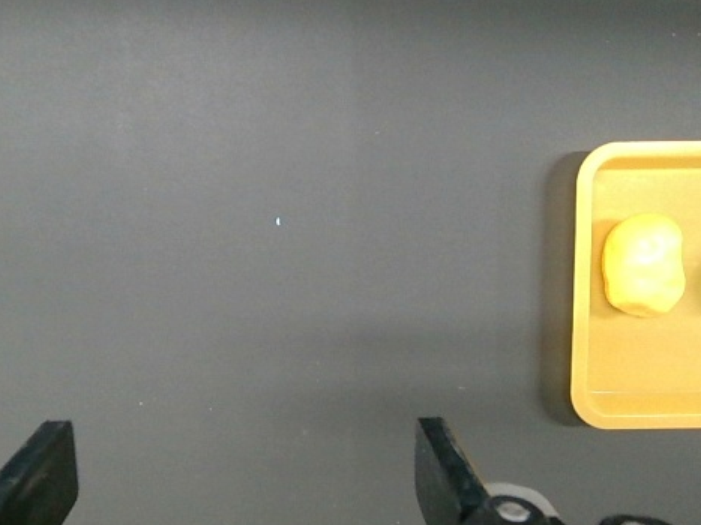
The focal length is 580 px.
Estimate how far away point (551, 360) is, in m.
0.561
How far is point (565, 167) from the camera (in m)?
0.545
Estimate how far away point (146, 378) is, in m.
0.561
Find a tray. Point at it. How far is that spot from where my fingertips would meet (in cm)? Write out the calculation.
Where the fingertips would meet: pixel (247, 457), depth ≈ 16.4 cm
Tray: pixel (680, 369), depth ≈ 55.9 cm
Forward = object depth − fingertip depth = 55.9 − 16.4 = 39.5 cm
Right of the fingertips ≈ 39.5 cm
Down from the fingertips ≈ 6.6 cm
Distance = √(forward² + right² + down²) = √(39.5² + 39.5² + 6.6²) = 56.2 cm
